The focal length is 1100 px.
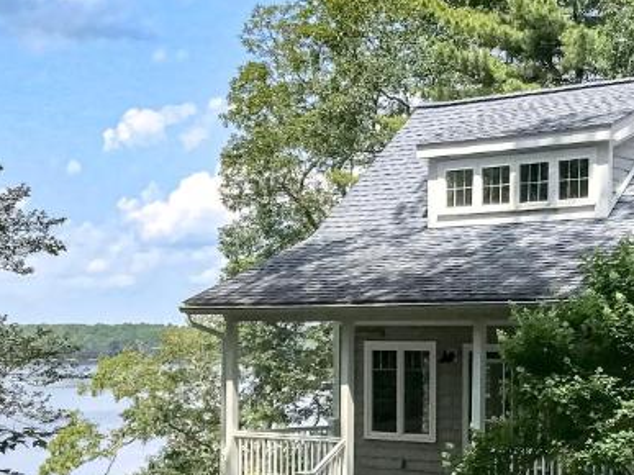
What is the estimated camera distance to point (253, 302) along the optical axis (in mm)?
16540

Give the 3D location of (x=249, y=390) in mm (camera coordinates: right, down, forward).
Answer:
(-1665, 3874, 28175)

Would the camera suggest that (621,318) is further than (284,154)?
No

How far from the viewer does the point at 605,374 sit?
36.4ft

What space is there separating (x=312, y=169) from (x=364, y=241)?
11745 millimetres

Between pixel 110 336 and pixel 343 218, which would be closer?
pixel 343 218

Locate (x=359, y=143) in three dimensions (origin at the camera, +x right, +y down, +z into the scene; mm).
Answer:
(1162, -2434, 29481)

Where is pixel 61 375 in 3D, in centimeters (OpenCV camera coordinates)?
(-291, 163, 1327)

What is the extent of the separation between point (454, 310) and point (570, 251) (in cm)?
194

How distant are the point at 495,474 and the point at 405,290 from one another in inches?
149

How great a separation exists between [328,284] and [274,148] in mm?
13517

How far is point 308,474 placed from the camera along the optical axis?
15.7 metres

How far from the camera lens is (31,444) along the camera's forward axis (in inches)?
473

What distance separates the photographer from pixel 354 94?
96.8 feet

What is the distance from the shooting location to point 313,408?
2788 centimetres

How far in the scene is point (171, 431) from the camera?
2727cm

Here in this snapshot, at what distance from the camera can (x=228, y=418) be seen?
17.2m

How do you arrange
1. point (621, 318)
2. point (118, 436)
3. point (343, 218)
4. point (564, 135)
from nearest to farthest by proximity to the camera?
point (621, 318)
point (564, 135)
point (343, 218)
point (118, 436)

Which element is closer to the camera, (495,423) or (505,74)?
(495,423)

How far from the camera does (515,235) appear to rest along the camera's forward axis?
1645cm

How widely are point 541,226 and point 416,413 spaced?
352cm

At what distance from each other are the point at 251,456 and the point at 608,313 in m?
7.65

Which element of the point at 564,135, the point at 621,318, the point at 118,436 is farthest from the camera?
the point at 118,436
